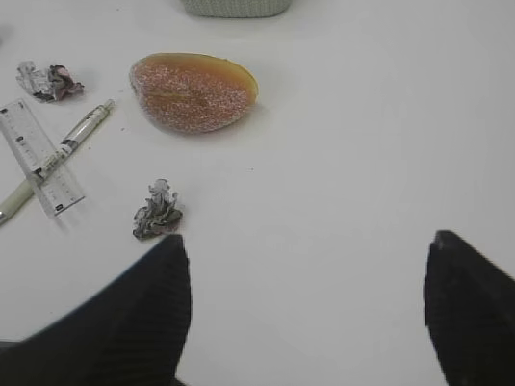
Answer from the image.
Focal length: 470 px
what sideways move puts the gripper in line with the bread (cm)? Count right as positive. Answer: -8.7
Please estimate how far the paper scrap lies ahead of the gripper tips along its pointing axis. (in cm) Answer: 21.0
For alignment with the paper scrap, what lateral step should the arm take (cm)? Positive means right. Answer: -10.9
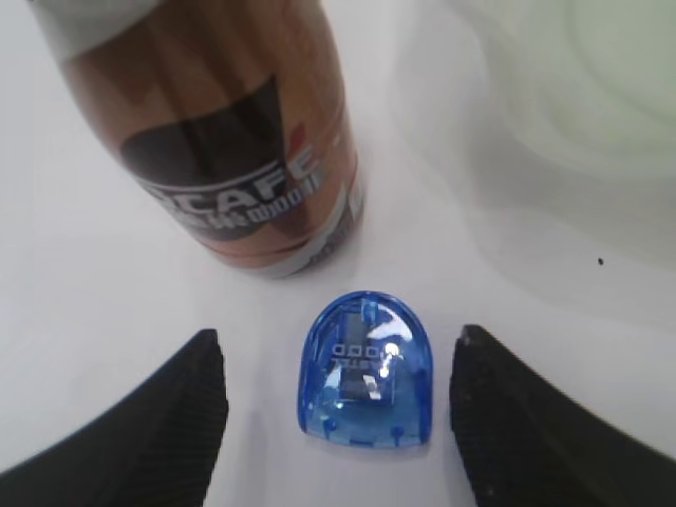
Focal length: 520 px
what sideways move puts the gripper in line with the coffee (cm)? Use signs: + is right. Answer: -1.9
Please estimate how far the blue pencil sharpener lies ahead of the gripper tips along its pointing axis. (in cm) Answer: 1.3
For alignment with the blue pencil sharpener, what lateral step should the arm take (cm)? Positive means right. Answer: 0.9
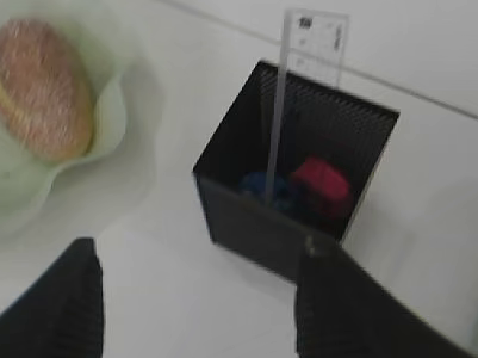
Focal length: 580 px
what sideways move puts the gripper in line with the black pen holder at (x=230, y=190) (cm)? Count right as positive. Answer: 1.7
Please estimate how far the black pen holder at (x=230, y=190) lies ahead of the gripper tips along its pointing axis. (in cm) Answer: 12.6
